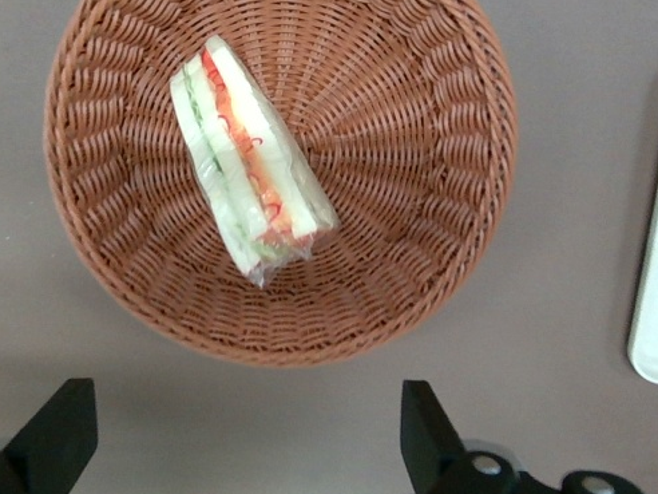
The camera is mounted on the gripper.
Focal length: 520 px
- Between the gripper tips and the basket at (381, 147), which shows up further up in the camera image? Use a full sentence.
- In the camera image, the basket at (381, 147) appears further up.
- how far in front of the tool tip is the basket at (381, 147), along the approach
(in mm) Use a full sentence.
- Projected onto the approach axis, the distance from the fingertips to the basket at (381, 147) comes to 210 mm.
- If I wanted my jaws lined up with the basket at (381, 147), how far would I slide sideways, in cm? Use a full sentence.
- Taken left-right from the claw, the basket at (381, 147) is located 7.6 cm right.
